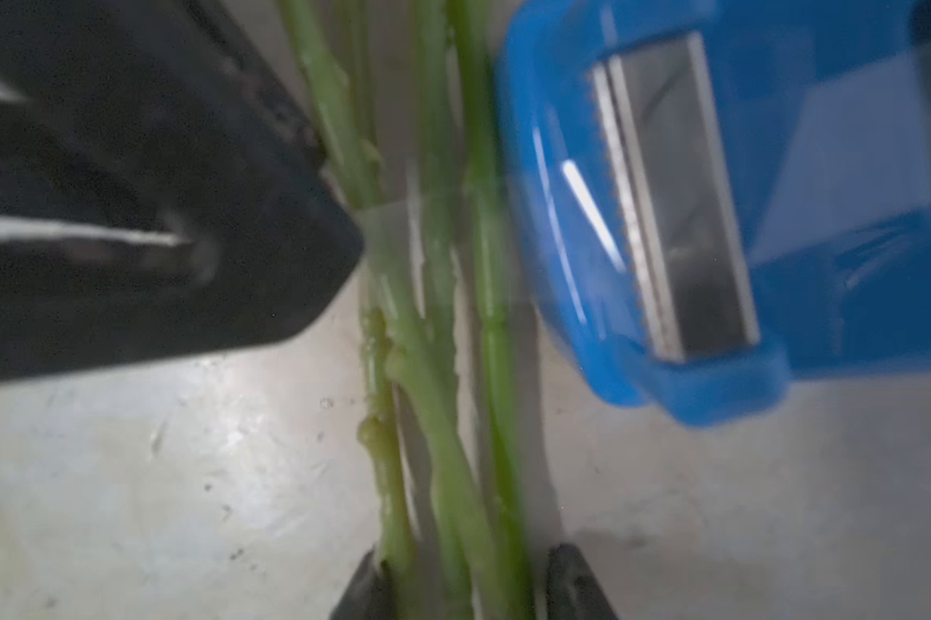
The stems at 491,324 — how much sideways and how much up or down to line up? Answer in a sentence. To line the gripper up with the stems at 491,324, it should move 0.2cm to the right and 3.9cm up.
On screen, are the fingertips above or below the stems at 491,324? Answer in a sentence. The fingertips appear below the stems at 491,324 in the image.
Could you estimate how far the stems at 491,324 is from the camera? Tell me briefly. The stems at 491,324 sit 8.4cm from the camera.
